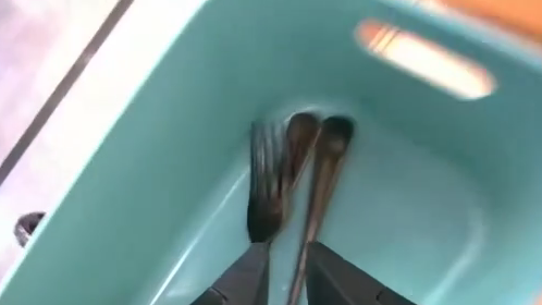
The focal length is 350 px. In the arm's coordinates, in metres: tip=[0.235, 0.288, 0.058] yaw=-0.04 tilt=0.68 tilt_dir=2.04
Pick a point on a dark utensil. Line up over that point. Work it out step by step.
Dark utensil: at (310, 217)
Where the gripper would land: (331, 267)
Error right in the image ~ -0.009 m
Error up in the image ~ 0.025 m
Image right, in the arm's axes = (cos(yaw), sin(yaw)) = (cos(-0.04), sin(-0.04)) = (0.999, -0.040)
Image up, in the arm's axes = (-sin(yaw), cos(yaw)) = (0.040, 0.999)
Move = error right * image right + error up * image up = -0.009 * (0.999, -0.040) + 0.025 * (0.040, 0.999) = (-0.008, 0.025) m
Target = tip + move = (0.235, 0.288) + (-0.008, 0.025) = (0.227, 0.313) m
Distance to move = sqrt((-0.008)**2 + 0.025**2) = 0.026 m
Lined up before moving (within 0.02 m)? 0.026 >= 0.02, so no
